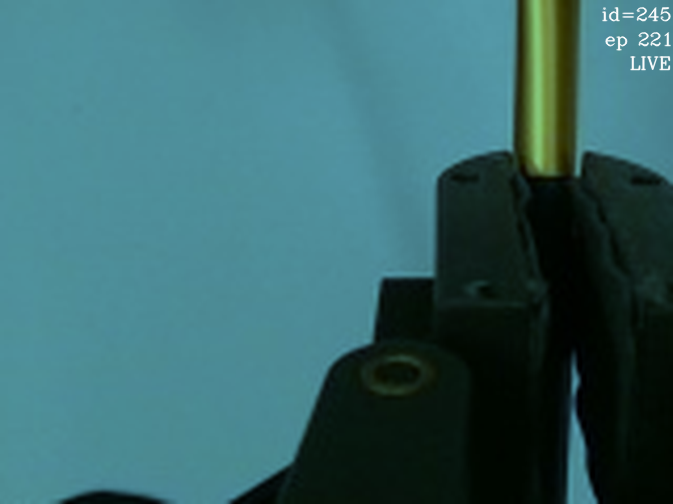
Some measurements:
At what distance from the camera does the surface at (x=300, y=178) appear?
0.186m
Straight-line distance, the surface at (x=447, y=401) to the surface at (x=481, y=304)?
0.010m
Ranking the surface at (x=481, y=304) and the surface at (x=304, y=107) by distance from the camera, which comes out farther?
The surface at (x=304, y=107)
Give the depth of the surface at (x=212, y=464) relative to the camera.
0.175m
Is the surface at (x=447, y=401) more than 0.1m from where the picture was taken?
No
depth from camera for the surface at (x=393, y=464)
0.062m
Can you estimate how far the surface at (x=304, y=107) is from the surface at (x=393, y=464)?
0.137m
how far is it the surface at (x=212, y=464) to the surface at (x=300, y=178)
0.057m
